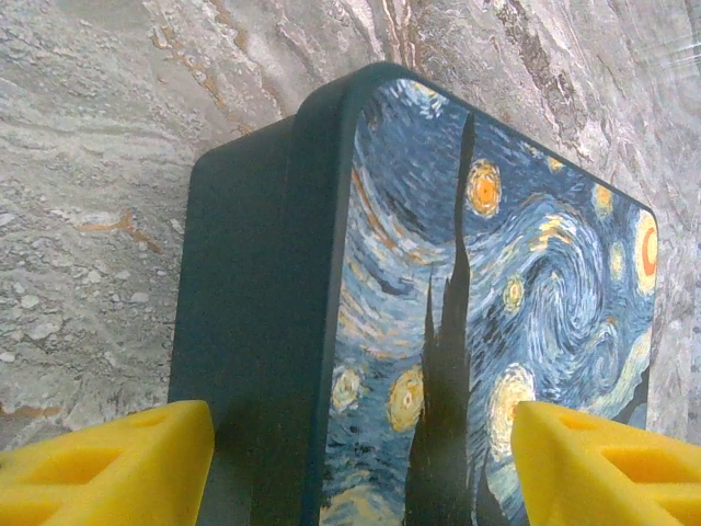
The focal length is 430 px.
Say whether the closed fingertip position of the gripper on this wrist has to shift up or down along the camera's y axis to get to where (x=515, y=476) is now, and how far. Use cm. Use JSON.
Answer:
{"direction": "down", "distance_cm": 1.9}

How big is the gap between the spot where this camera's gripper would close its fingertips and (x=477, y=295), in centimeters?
3.8

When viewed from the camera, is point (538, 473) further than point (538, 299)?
No

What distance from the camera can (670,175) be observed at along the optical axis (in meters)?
0.459

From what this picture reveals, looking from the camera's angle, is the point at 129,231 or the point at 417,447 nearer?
the point at 417,447

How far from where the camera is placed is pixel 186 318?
0.117m

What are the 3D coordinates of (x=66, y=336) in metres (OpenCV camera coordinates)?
(-0.072, 0.019, 0.108)

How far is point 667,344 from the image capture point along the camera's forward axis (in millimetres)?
471

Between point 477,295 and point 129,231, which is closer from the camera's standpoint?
point 477,295

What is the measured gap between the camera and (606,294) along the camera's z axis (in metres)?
0.141

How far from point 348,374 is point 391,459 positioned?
0.068 feet

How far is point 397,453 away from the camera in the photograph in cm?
8.0

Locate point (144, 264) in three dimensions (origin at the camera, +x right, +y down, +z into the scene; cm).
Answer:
(-5.7, 0.0, 12.0)

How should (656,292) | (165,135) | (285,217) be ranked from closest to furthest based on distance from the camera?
(285,217) < (165,135) < (656,292)

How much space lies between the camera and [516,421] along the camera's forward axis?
9.1 centimetres

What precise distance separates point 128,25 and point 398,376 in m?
0.115

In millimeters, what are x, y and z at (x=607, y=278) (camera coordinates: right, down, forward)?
(86, 5, 141)

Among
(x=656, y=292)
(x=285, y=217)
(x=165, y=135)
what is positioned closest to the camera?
(x=285, y=217)

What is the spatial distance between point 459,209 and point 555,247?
45mm

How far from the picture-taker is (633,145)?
37.9 cm

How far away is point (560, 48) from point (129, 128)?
0.279 meters

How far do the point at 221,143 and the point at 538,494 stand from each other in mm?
123

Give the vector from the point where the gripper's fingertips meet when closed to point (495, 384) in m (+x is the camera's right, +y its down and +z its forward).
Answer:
(0.033, -0.006, 0.008)

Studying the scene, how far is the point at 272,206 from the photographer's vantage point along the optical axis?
0.086 metres

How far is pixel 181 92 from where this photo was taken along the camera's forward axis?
0.125 m

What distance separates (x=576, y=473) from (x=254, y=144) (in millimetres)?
88

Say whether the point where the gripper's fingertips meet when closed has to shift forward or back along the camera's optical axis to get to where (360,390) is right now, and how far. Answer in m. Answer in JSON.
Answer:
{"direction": "back", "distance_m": 0.019}
